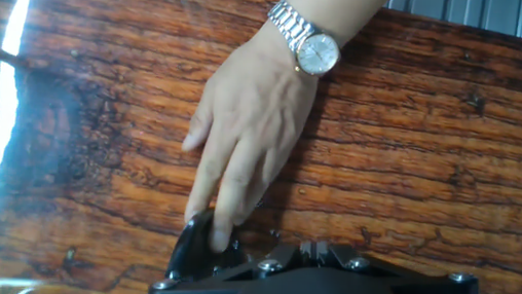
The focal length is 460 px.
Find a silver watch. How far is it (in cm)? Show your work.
Pixel: (312, 44)
Edges: (268, 16), (332, 66)
Span in the image = √((332 − 268)² + (66 − 16)²) = 81 px
Real span ≈ 6.7 cm
Distance = focal length × real span ÷ span in the image = 460 × 6.7 ÷ 81 = 38.0 cm
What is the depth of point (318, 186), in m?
0.436
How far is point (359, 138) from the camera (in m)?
0.446
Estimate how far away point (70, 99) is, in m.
0.412
